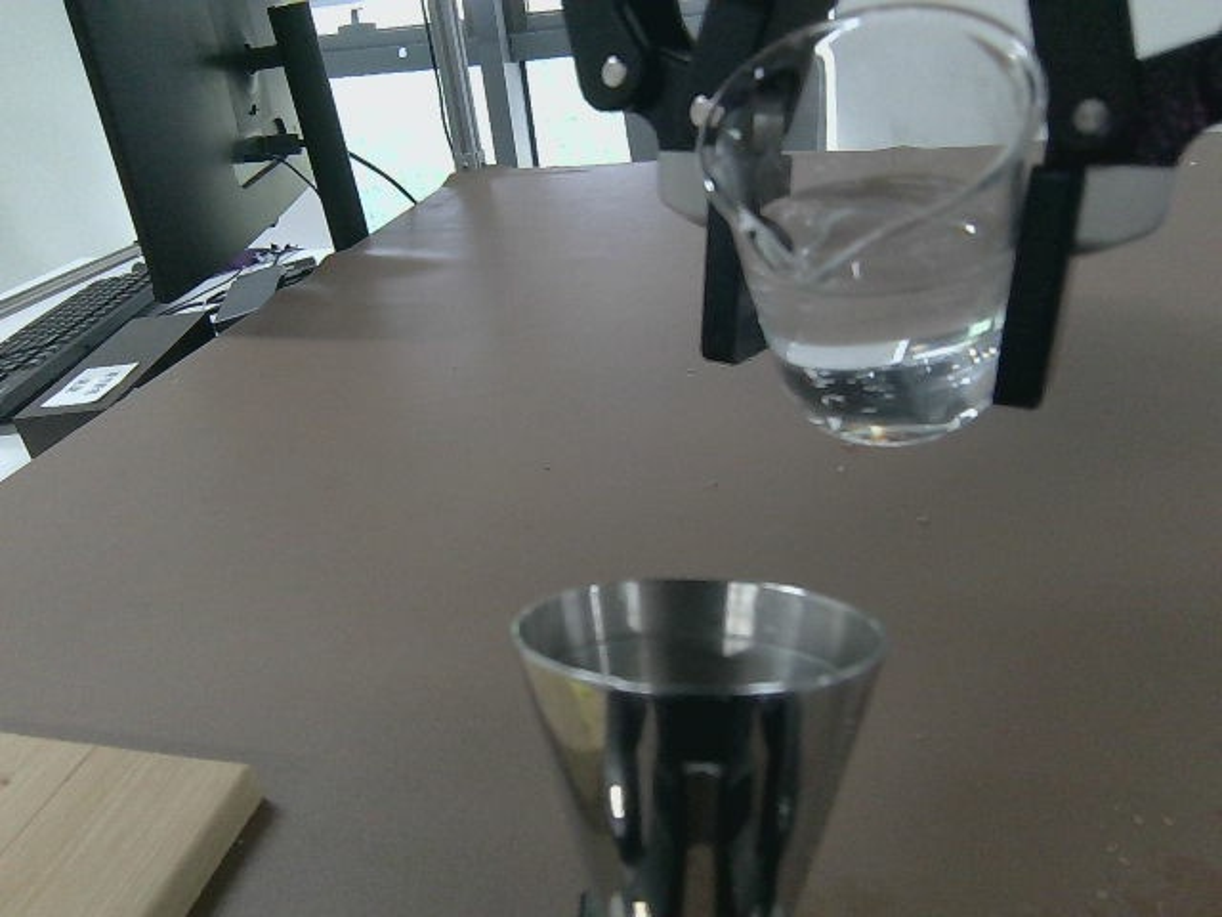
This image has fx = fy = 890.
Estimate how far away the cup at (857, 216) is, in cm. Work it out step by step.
Actual size ≈ 4.5 cm
Opposite edges: (706, 189), (1014, 246)
Size in pixels = √((1014 - 706)² + (246 - 189)²) = 313 px
Depth = focal length × actual size / size in pixels = 890 × 4.5 / 313 = 12.8 cm
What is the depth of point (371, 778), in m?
0.316
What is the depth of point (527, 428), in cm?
53.8
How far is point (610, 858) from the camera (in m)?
0.112
